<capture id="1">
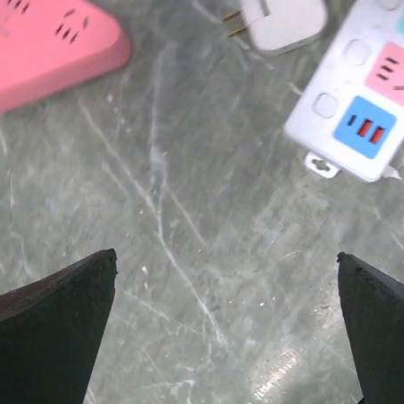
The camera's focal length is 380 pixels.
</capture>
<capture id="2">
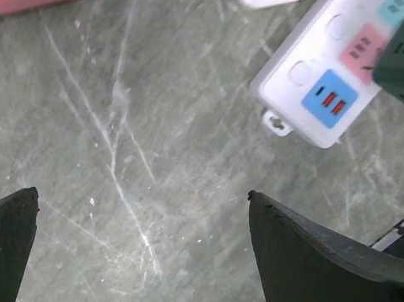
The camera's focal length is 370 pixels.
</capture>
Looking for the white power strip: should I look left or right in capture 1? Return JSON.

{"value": "right"}

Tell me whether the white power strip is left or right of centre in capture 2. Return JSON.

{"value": "right"}

